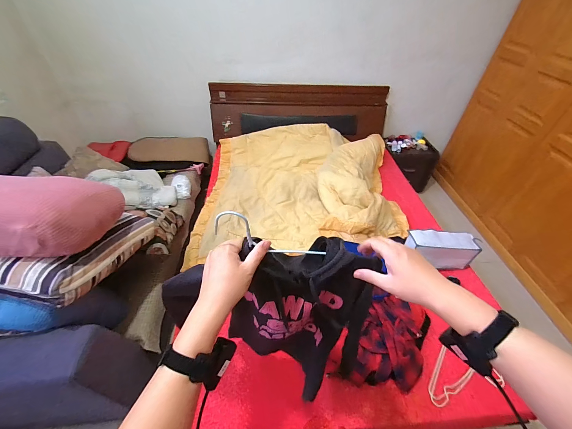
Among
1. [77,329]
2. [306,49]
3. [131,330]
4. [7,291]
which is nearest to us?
[7,291]

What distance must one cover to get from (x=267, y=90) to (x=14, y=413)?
251.2cm

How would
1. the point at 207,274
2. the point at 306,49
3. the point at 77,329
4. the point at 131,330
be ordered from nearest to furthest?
the point at 207,274 → the point at 77,329 → the point at 131,330 → the point at 306,49

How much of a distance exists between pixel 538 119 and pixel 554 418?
7.374 feet

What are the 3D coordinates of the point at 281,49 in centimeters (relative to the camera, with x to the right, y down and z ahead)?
(-4.6, -159.8, 244.8)

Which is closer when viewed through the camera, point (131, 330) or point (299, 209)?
point (131, 330)

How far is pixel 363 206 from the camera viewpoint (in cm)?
158.6

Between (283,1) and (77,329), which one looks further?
(283,1)

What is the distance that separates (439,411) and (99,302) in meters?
1.357

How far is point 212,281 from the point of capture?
1.308ft

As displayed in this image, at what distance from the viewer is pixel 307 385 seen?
2.599 feet

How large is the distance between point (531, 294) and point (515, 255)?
0.311 m

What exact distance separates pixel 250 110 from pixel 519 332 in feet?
7.743

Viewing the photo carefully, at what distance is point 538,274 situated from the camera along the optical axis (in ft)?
5.897

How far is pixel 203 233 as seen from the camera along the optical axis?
58.52 inches

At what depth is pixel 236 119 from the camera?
2295mm

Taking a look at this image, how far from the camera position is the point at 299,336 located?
0.772m

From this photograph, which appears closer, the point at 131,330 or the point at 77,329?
the point at 77,329

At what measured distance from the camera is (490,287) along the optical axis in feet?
6.695

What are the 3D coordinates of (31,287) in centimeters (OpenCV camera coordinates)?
(-73.5, 21.1, 73.0)

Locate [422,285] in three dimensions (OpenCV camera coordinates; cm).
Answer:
(21.5, 11.2, 39.8)

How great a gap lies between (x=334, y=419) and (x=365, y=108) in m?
2.257

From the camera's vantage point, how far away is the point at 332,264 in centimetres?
43.9
